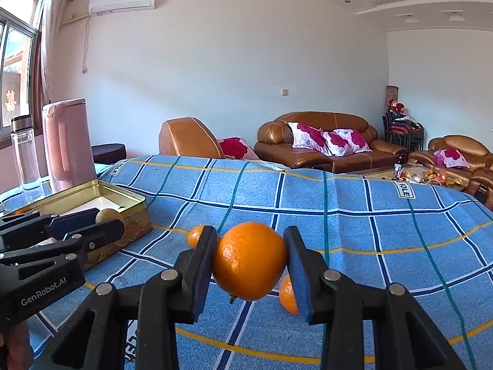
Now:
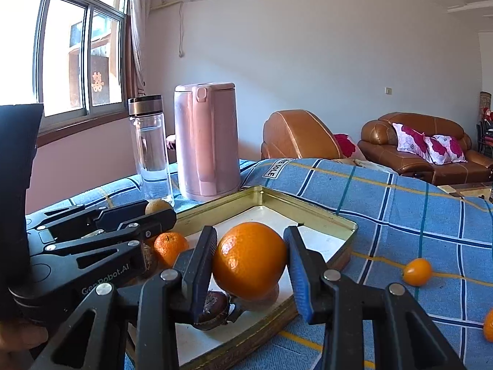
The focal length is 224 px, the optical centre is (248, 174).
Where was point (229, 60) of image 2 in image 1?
[127, 74]
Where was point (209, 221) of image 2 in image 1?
[58, 210]
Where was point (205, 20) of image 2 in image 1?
[108, 35]
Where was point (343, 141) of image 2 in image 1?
[233, 144]
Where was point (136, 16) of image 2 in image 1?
[46, 32]
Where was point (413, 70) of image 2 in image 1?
[312, 71]
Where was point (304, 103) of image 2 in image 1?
[200, 111]
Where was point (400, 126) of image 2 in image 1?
[296, 124]
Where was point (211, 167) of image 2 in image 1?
[61, 169]
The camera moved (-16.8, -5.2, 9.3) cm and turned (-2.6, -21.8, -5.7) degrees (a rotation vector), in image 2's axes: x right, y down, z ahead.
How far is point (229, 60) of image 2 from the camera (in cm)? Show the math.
In image 1: (127, 74)
Lens distortion: too large to triangulate
Depth by eye ≈ 221.9 cm
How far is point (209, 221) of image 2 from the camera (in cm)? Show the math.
In image 1: (58, 210)
Lens distortion: too large to triangulate
Depth by eye ≈ 33.8 cm
